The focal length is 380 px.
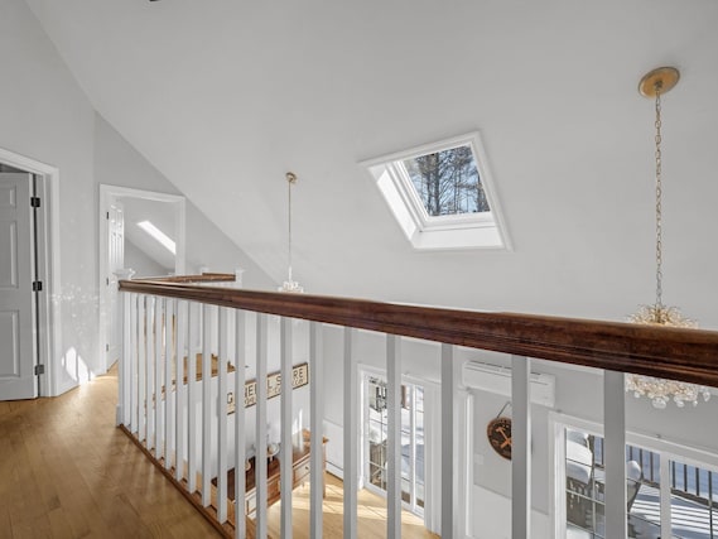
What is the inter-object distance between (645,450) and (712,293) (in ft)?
5.60

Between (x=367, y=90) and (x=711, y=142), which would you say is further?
(x=367, y=90)

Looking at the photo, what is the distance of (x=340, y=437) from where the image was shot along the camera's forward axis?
18.0 feet

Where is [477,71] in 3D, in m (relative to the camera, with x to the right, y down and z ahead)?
(0.64, -1.07, 2.09)

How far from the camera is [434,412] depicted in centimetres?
443

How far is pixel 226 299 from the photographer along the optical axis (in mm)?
1213

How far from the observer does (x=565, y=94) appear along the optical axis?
202cm

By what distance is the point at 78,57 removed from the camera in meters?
3.26

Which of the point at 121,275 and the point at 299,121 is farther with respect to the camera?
the point at 121,275

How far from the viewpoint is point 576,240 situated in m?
2.74

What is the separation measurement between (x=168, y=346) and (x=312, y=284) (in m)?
3.46

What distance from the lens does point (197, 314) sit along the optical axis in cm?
153

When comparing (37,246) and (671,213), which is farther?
(37,246)

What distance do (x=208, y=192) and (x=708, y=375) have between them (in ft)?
14.9

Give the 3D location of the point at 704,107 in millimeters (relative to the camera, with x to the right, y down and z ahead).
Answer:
(1615, -757, 1857)

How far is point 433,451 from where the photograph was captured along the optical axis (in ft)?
14.0

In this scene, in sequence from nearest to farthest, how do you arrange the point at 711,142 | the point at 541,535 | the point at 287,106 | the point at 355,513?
the point at 355,513 → the point at 711,142 → the point at 287,106 → the point at 541,535

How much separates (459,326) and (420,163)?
9.39 feet

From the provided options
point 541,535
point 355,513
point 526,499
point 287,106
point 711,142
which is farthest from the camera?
point 541,535

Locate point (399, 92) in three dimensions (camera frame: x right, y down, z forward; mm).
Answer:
(245, -1091, 2366)

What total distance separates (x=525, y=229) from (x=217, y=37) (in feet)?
8.37

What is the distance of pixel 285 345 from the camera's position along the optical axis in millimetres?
1014

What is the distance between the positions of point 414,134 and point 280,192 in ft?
5.45
